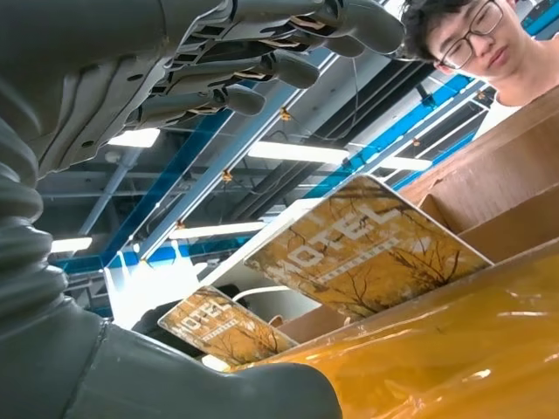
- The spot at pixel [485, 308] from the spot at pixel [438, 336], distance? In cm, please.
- 1.5 centimeters
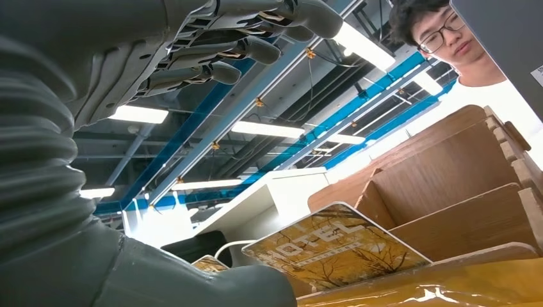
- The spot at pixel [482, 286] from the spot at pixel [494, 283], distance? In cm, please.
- 0.3 centimeters
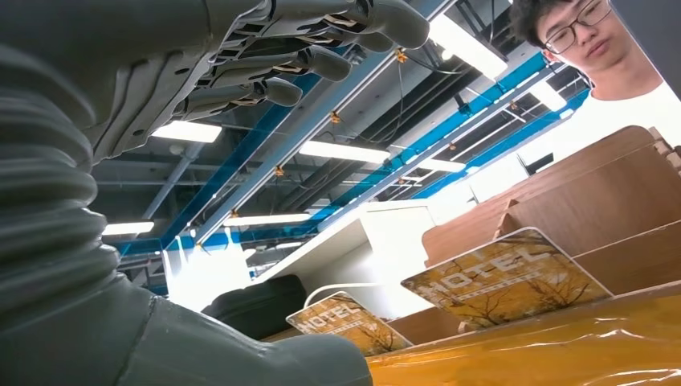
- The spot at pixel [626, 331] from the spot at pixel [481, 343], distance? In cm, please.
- 4.9 centimeters
